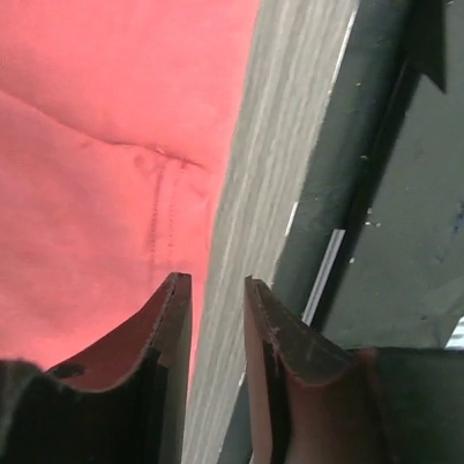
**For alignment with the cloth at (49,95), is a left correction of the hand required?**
Yes

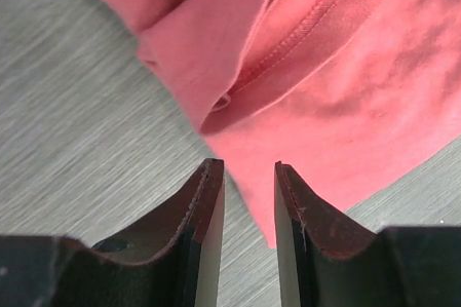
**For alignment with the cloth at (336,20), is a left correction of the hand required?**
No

